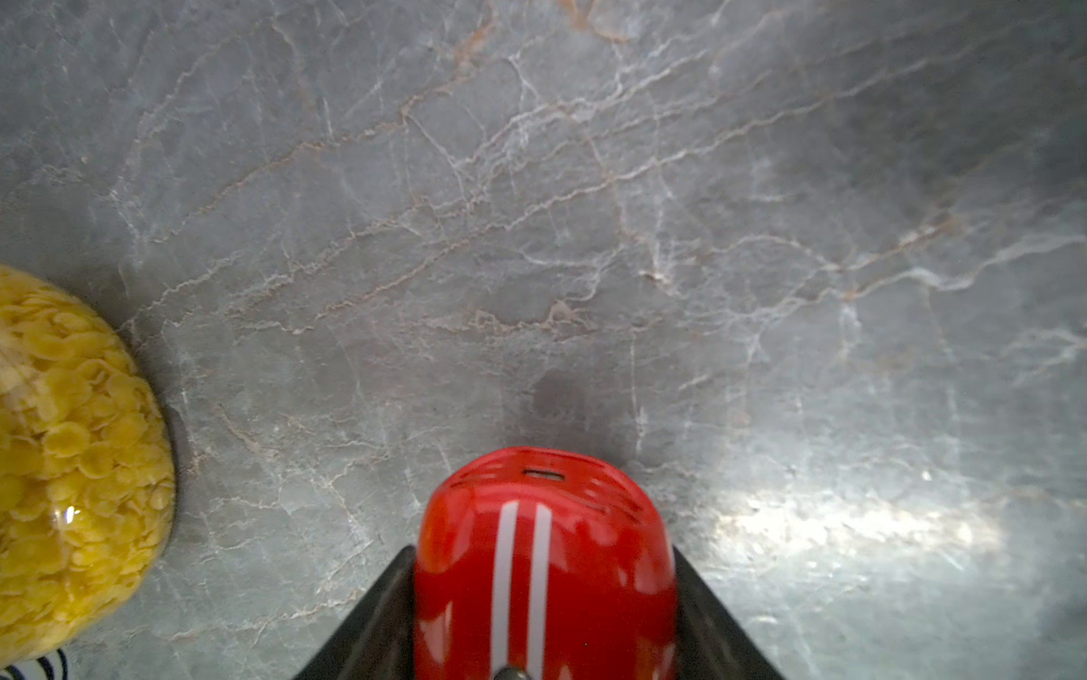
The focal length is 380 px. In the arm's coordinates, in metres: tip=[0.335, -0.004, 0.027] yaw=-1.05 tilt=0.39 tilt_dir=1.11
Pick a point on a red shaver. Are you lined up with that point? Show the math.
Red shaver: pixel (544, 518)
Spot straight below the gripper: (539, 559)
Error right in the image ~ 0.006 m
Error up in the image ~ 0.024 m
Image right, in the arm's axes = (cos(yaw), sin(yaw)) = (cos(-1.05), sin(-1.05)) = (0.498, -0.867)
Image up, in the arm's axes = (-sin(yaw), cos(yaw)) = (0.867, 0.498)
Move = error right * image right + error up * image up = 0.006 * (0.498, -0.867) + 0.024 * (0.867, 0.498) = (0.024, 0.007) m
New position = tip + move = (0.335, -0.004) + (0.024, 0.007) = (0.359, 0.003) m
Length of the move = sqrt(0.024**2 + 0.007**2) = 0.025 m
Lined up (within 0.02 m)? 0.025 >= 0.02, so no
